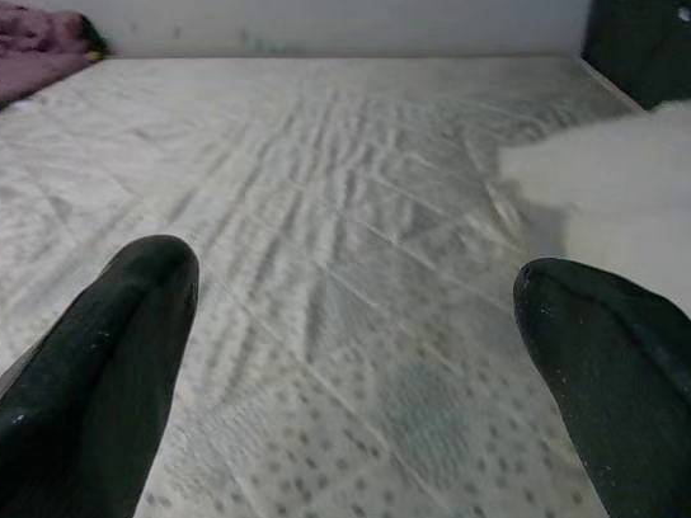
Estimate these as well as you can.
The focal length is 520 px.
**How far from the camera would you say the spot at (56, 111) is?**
1018 millimetres.

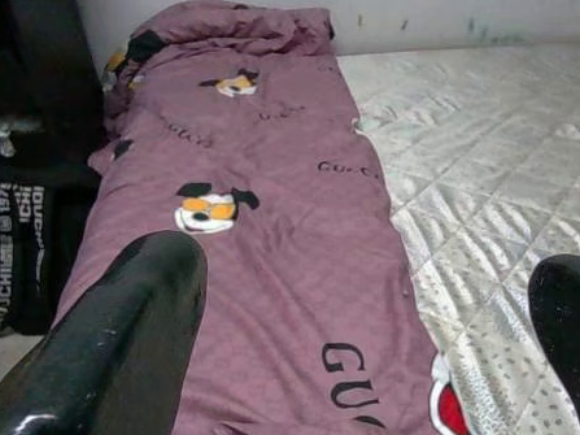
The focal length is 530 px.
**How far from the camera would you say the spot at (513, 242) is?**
683 millimetres.

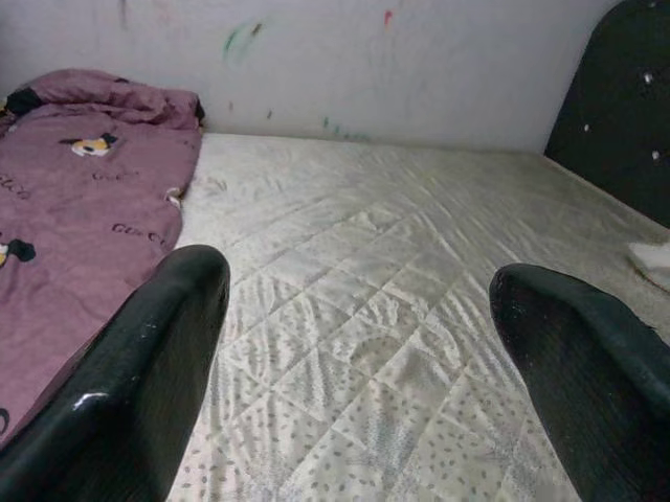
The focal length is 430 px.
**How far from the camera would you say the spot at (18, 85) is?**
1151 millimetres.

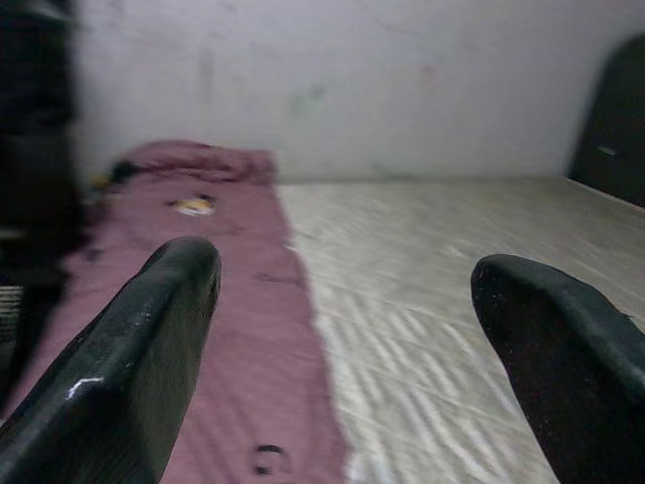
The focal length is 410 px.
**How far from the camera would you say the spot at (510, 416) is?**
564 millimetres.

